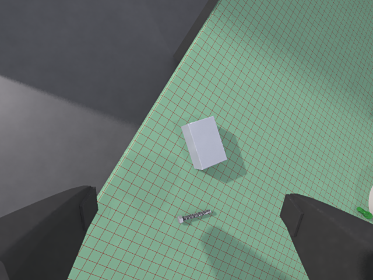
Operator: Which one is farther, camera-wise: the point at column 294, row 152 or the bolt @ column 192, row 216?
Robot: point at column 294, row 152
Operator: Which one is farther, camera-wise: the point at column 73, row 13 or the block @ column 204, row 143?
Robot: point at column 73, row 13
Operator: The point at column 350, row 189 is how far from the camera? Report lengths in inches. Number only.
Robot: 10.7
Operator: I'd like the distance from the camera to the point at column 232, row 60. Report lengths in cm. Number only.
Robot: 22.2
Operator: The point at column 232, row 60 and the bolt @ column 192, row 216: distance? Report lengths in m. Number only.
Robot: 0.164
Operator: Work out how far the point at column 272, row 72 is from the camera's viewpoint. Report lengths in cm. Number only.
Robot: 24.0
